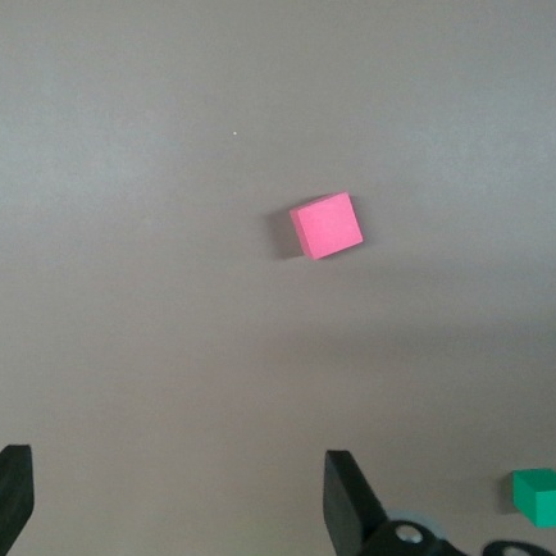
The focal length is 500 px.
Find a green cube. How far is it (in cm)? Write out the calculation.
Location: (543, 497)
Edges: (545, 469), (545, 527)
Apparent span = 527 - 469 = 58 px
Physical span ~ 7.1 cm
Depth = focal length * physical span / apparent span = 500 * 7.1 / 58 = 61.2 cm
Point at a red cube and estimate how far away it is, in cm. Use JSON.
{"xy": [327, 224], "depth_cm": 55.8}
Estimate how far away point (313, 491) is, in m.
0.672
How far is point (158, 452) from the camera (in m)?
0.669
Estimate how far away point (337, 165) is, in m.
0.601
